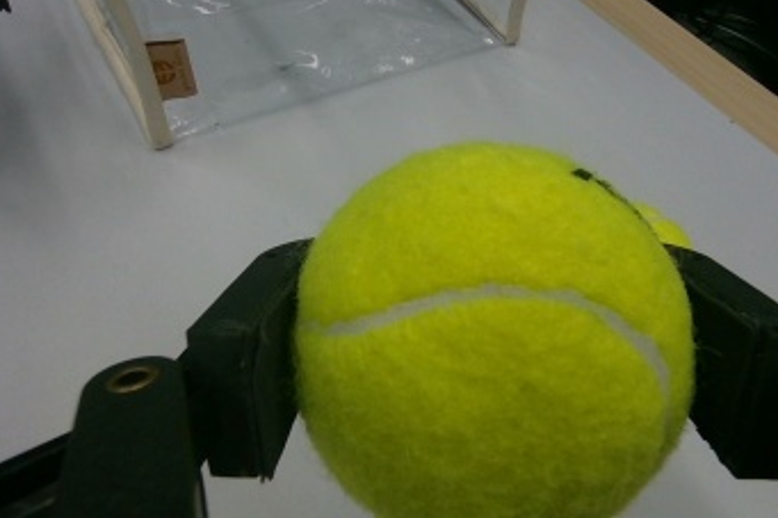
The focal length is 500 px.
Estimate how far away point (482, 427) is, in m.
0.060
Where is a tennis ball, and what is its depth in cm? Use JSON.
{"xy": [493, 343], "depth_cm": 6.0}
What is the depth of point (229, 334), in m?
0.066
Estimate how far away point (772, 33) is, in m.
1.525
